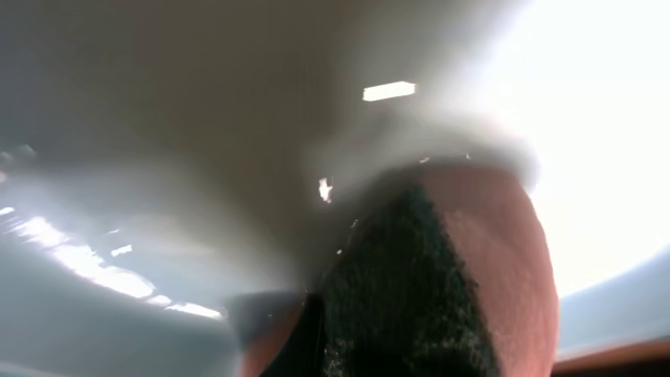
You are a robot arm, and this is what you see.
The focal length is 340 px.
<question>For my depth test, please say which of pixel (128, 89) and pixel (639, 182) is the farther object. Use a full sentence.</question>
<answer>Of pixel (128, 89) and pixel (639, 182), the one with the larger depth is pixel (639, 182).</answer>
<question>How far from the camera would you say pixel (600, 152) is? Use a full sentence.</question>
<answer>The camera sees pixel (600, 152) at a depth of 7.8 centimeters.</answer>
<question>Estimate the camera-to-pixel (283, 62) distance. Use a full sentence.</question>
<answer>Looking through the camera, pixel (283, 62) is about 6.0 centimeters away.</answer>
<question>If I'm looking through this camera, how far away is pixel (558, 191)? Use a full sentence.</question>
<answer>Looking through the camera, pixel (558, 191) is about 8.6 centimeters away.</answer>
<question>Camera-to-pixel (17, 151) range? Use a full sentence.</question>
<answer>Pixel (17, 151) is at a depth of 6.6 centimeters.</answer>
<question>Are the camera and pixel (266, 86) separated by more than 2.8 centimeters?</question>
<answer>yes</answer>
